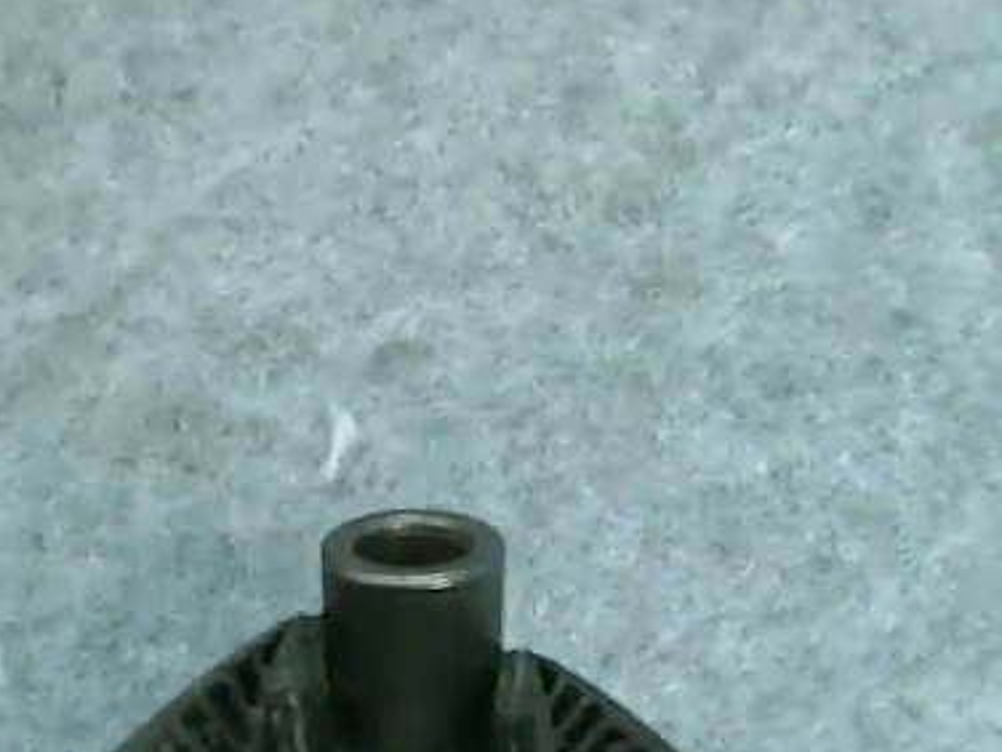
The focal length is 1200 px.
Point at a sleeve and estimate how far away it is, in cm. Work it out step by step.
Pixel: (414, 601)
Opposite edges: (331, 698), (494, 698)
Apparent size = 494 - 331 = 163 px
Actual size ≈ 1.6 cm
Depth = focal length * actual size / apparent size = 1200 * 1.6 / 163 = 11.8 cm
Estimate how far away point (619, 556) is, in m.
0.176
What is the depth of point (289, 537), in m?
0.179
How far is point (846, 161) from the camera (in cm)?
18.7
